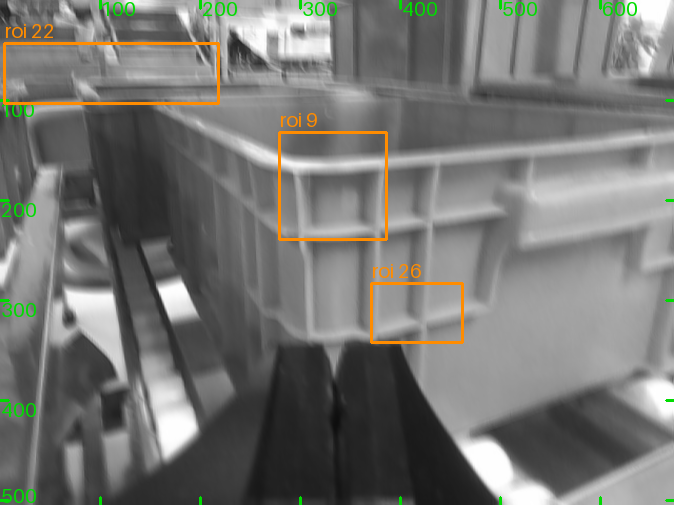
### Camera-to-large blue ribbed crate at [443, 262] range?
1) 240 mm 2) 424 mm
1)

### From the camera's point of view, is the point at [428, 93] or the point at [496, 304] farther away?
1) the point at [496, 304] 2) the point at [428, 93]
2)

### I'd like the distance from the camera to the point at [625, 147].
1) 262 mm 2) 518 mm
1)

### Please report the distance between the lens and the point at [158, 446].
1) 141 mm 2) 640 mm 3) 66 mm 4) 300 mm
4)

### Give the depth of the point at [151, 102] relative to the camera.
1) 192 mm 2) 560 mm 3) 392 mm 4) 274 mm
2)

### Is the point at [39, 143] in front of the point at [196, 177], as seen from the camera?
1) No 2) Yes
1)

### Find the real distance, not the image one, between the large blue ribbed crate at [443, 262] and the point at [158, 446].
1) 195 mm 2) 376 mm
1)

